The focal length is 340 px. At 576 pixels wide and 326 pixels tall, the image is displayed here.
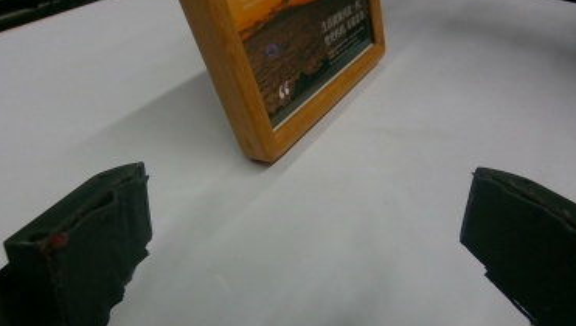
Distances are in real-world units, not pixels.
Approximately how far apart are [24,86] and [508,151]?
355mm

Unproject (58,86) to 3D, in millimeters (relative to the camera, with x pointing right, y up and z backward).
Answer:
(-178, 60, -253)

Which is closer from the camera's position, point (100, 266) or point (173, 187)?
point (100, 266)

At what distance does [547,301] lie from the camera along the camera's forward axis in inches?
2.74

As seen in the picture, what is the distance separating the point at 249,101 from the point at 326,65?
0.080 metres

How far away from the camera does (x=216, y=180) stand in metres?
0.196

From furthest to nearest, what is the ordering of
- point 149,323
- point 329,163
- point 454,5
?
point 454,5 → point 329,163 → point 149,323

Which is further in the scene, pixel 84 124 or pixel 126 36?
pixel 126 36

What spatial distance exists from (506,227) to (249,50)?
0.149 metres

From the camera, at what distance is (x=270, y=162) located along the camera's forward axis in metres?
0.209

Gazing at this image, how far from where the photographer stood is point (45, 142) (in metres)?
0.210

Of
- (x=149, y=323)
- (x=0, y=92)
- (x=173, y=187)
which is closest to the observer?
(x=149, y=323)

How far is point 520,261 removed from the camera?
0.075 metres

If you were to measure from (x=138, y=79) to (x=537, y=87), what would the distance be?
12.83 inches

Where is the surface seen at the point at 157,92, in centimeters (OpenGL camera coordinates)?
(-10.0, 5.4, -25.4)

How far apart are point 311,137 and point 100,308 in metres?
0.175

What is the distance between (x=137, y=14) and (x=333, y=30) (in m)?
0.227

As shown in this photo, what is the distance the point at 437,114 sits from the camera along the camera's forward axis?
0.829 ft

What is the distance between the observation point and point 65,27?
0.323m

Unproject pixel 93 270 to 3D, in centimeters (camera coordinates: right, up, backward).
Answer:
(-3.9, -2.2, -6.5)

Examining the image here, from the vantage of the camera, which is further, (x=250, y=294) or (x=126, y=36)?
(x=126, y=36)

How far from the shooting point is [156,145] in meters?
0.214

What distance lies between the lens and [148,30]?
12.79 inches
